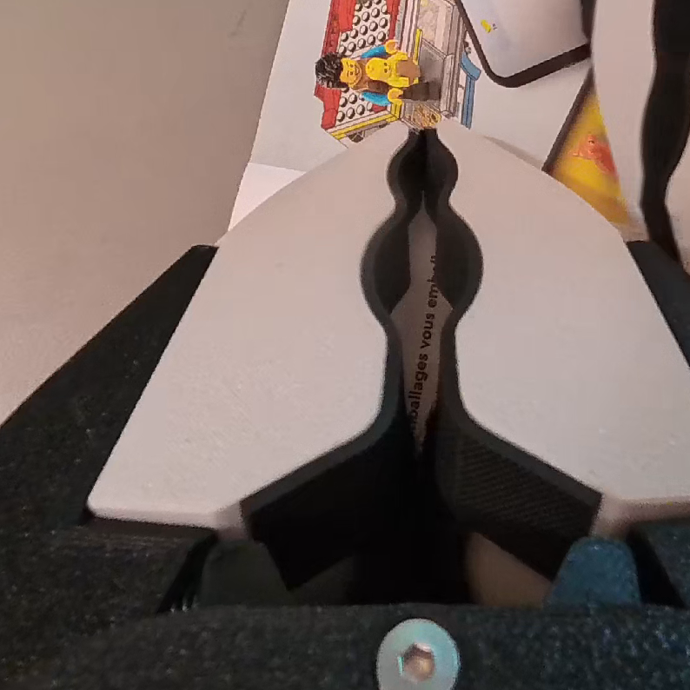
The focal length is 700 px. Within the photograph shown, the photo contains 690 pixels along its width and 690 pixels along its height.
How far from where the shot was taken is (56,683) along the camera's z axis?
2.31 inches

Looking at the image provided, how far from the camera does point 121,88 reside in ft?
0.472

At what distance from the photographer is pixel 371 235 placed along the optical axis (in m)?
0.097

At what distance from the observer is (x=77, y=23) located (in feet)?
0.474

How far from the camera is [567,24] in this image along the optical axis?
14.2 cm

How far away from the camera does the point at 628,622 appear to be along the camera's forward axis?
0.056 metres

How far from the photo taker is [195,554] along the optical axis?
0.069 metres

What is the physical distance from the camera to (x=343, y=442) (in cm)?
7.5
